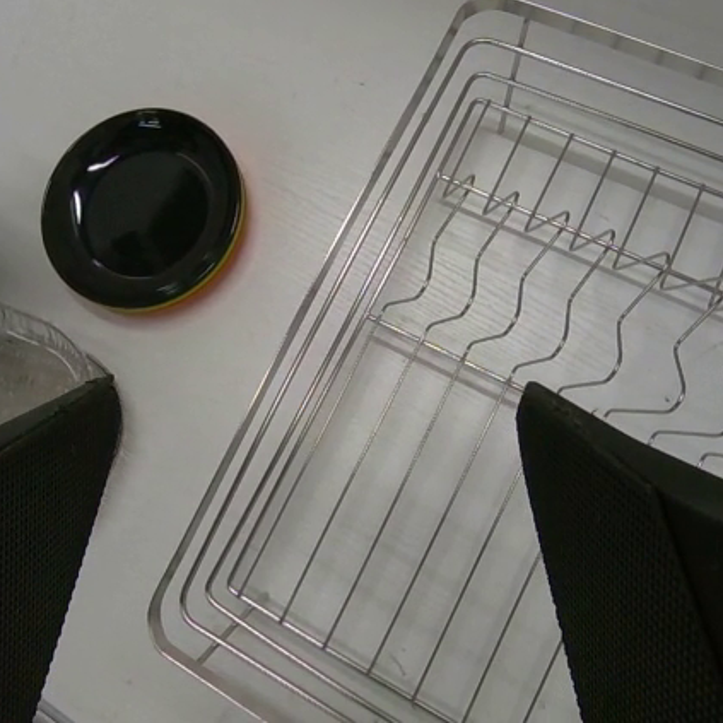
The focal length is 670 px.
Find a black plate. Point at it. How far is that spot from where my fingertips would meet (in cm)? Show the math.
Where the fingertips would meet: at (315, 397), depth: about 14.9 cm
Black plate: at (144, 202), depth: about 49.0 cm
Ahead = object depth - fingertip depth = 49.0 - 14.9 = 34.1 cm
Right of the fingertips: about -14.0 cm
Down from the fingertips: about -10.5 cm
Distance = sqrt(ahead^2 + right^2 + down^2) = sqrt(34.1^2 + (-14.0)^2 + (-10.5)^2) = 38.3 cm
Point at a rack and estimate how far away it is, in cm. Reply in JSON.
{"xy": [561, 226], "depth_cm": 45.2}
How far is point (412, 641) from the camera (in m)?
0.42
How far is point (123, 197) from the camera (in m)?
0.49
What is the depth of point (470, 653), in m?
0.41
